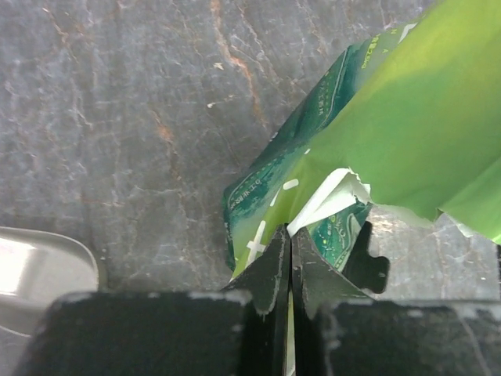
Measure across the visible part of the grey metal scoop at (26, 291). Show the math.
True span ≈ 9.1 cm
Edges: (22, 334), (34, 230)
Span in pixels = √((34 − 22)² + (334 − 230)²) = 105 px
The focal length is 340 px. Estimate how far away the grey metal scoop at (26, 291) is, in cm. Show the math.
Depth = focal length × true span ÷ span in pixels = 340 × 9.1 ÷ 105 = 29.5 cm
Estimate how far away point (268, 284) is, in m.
0.083
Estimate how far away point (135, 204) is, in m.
0.332
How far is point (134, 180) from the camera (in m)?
0.336
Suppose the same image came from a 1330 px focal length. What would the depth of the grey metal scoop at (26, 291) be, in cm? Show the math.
Depth = focal length × true span ÷ span in pixels = 1330 × 9.1 ÷ 105 = 115.3 cm
